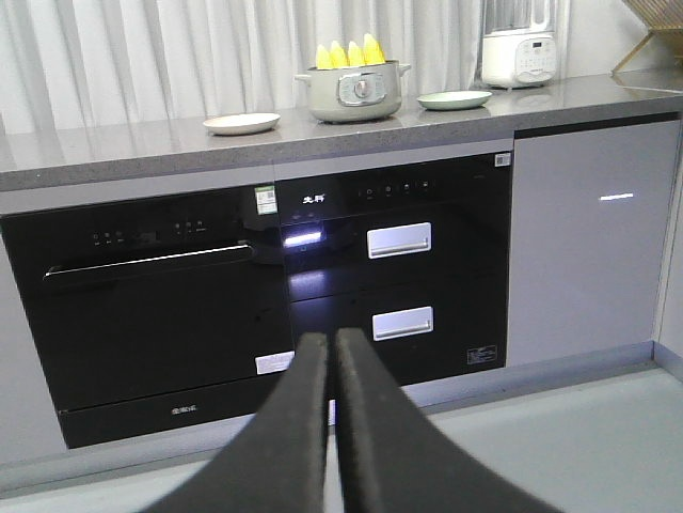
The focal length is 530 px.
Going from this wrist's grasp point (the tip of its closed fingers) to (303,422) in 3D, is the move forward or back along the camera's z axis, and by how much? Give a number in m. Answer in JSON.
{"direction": "back", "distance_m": 0.040}

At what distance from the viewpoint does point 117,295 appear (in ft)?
4.03

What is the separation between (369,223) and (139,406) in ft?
2.41

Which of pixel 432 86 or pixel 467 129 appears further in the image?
pixel 432 86

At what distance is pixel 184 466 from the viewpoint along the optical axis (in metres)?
1.41

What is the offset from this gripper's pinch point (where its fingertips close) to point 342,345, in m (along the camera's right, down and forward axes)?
(0.002, -0.007, -0.011)

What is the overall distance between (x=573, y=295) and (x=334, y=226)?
71.6cm

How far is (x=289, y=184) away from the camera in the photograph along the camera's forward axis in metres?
1.22

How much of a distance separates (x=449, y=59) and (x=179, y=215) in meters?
1.11

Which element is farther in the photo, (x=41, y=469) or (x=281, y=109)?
(x=281, y=109)

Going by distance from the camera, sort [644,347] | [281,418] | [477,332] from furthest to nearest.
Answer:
[644,347], [477,332], [281,418]

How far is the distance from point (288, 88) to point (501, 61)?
68.3 centimetres

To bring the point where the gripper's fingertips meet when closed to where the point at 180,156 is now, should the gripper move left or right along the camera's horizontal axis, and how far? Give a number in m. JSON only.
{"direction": "left", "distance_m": 0.322}

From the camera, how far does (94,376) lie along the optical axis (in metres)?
1.28

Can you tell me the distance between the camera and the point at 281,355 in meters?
1.37

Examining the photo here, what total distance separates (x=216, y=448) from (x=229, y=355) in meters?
0.29

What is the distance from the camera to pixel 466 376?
151.4cm

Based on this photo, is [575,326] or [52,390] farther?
[575,326]

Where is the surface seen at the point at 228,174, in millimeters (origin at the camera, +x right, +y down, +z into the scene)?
(-226, -133, 1184)

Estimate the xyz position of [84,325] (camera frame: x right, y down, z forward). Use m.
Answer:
(-0.567, 0.210, 1.237)

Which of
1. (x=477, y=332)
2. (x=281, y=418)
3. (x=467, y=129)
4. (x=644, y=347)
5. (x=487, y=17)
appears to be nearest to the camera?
(x=281, y=418)

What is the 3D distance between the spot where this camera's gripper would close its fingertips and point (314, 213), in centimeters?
113.7

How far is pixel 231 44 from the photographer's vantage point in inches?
66.34

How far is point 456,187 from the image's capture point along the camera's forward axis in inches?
51.18

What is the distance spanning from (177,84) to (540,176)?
1.12 metres

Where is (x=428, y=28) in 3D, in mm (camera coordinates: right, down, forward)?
(328, -689, 1786)

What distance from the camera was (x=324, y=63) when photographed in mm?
1388
